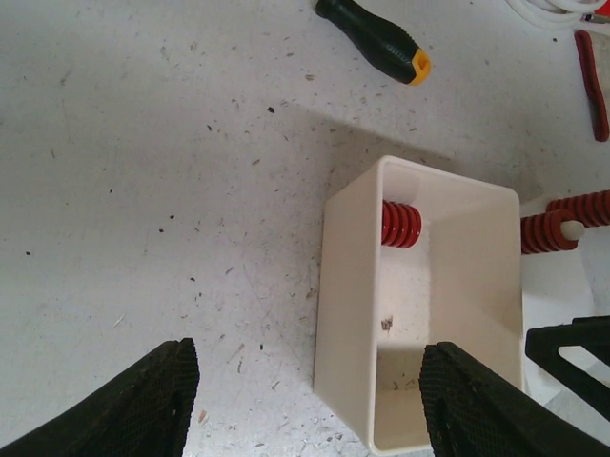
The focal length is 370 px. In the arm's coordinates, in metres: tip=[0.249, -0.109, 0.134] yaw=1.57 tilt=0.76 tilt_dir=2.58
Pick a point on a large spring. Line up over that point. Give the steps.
Large spring: pixel (549, 232)
Spot straight below the gripper: (211, 329)
Offset right in the image ≈ 0.217 m
Offset up in the image ≈ 0.061 m
Image right, in the arm's axes = (cos(yaw), sin(yaw)) = (cos(1.57), sin(1.57)) = (0.001, 1.000)
Image up, in the arm's axes = (-sin(yaw), cos(yaw)) = (-1.000, 0.001)
Move = offset right × image right + offset up × image up = 0.217 × (0.001, 1.000) + 0.061 × (-1.000, 0.001) = (-0.061, 0.217) m
New position = tip + move = (0.249, -0.109) + (-0.061, 0.217) = (0.188, 0.108) m
Length of the move = √((-0.061)² + 0.217²) = 0.225 m
Already lined up (within 0.02 m)? 0.225 ≥ 0.02, so no
